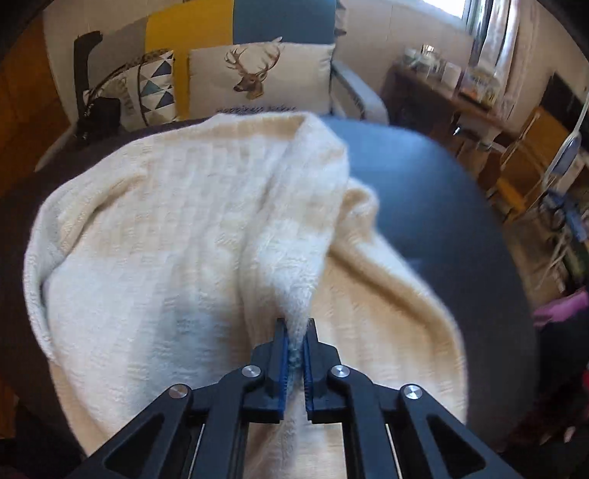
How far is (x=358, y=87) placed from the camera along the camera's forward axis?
1.745ft

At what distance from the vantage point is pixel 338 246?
0.606 feet

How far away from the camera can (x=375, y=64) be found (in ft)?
2.959

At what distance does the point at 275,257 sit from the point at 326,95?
76.3 cm

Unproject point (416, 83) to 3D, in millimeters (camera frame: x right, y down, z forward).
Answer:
(595, -785, 860)

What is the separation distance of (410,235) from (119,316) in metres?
0.296

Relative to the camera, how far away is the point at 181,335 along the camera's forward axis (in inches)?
5.97

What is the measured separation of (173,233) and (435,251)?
0.274 metres

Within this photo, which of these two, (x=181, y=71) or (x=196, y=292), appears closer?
(x=196, y=292)

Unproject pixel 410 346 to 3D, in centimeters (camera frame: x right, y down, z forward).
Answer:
(8.8, 7.9, 14.8)

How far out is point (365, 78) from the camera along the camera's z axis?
977 mm

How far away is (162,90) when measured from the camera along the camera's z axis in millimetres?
629

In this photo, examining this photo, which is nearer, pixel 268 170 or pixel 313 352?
pixel 313 352

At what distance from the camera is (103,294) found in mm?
167

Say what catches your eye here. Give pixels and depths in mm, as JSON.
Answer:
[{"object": "cluttered wooden desk", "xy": [453, 97], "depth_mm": 588}, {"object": "cream knitted sweater", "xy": [177, 239], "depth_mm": 208}]

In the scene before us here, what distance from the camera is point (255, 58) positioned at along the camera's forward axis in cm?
59.5

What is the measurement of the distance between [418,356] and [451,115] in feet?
2.926

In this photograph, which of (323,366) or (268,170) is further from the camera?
(268,170)
